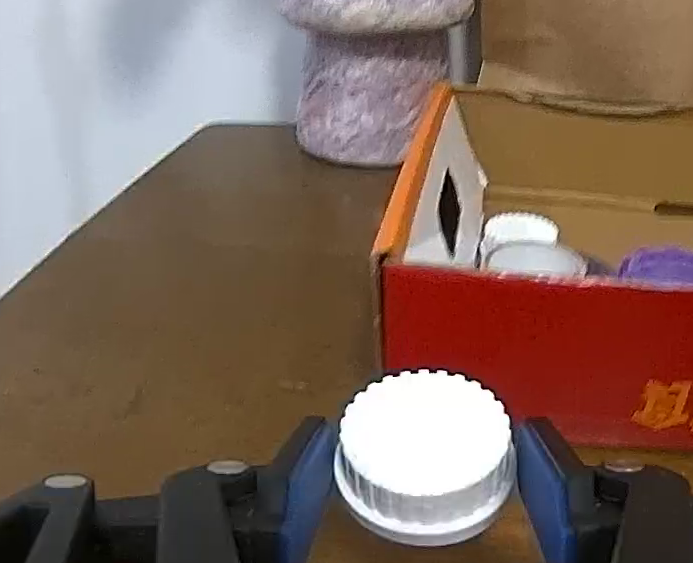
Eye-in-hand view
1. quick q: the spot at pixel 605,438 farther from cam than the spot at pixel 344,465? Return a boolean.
true
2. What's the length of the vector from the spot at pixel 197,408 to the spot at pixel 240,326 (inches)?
2.3
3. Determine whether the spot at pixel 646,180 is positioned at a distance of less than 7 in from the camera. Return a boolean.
false
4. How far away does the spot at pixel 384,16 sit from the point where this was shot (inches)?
17.0
